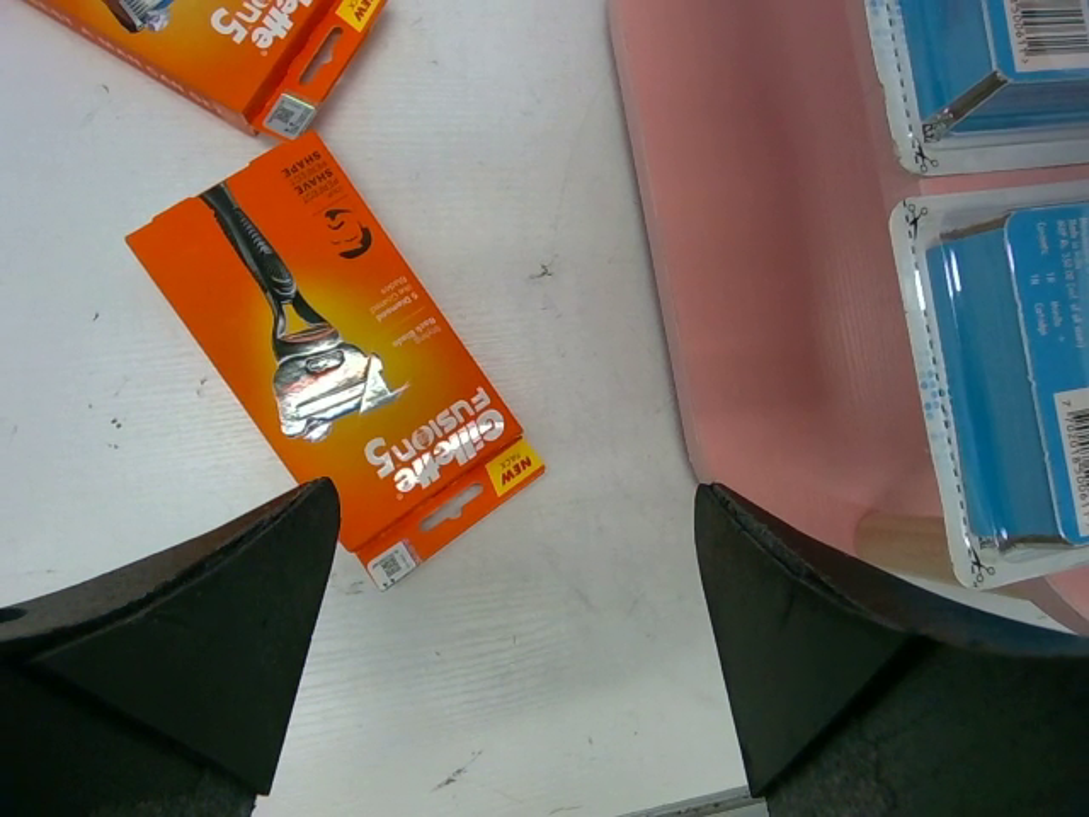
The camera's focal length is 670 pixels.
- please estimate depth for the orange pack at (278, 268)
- About 30.8 cm from the camera.
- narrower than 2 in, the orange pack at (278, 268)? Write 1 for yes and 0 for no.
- 0
